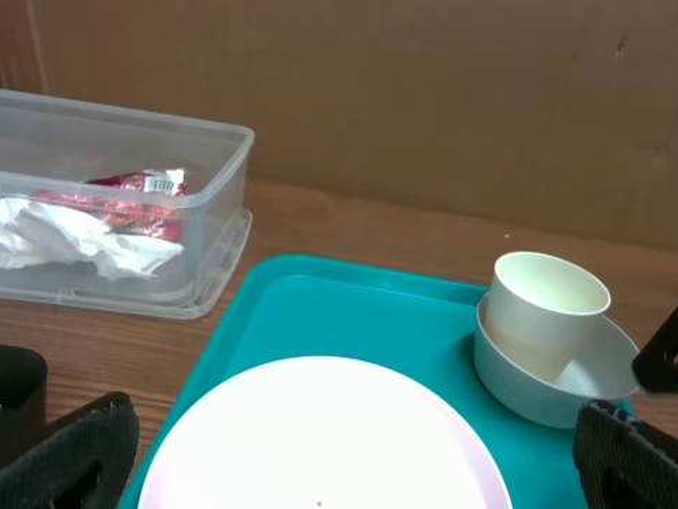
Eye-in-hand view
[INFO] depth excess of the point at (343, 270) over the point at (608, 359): 9.5 cm
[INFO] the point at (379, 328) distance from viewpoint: 37.8 cm
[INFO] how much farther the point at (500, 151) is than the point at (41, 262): 20.9 cm
